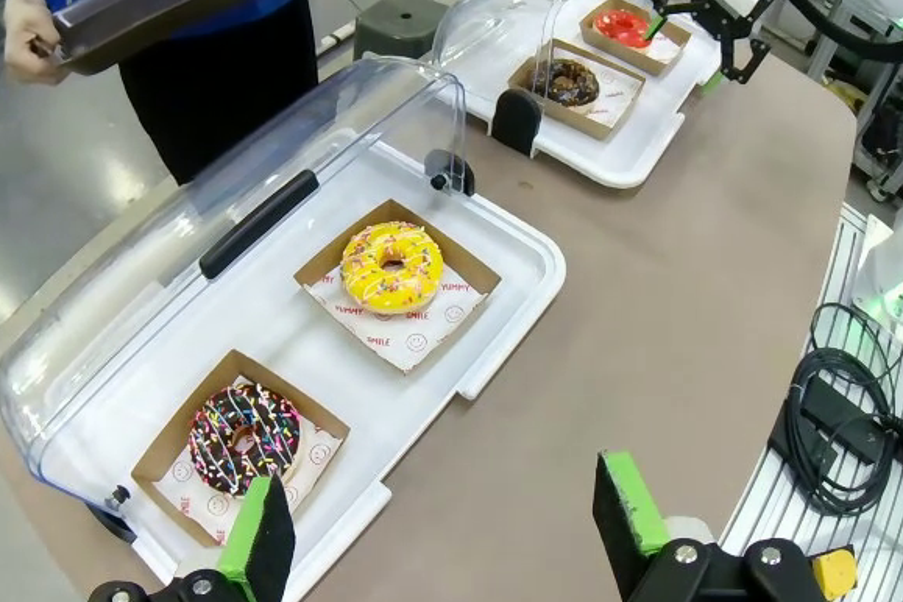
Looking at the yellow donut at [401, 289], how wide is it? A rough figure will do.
approx. 90 millimeters
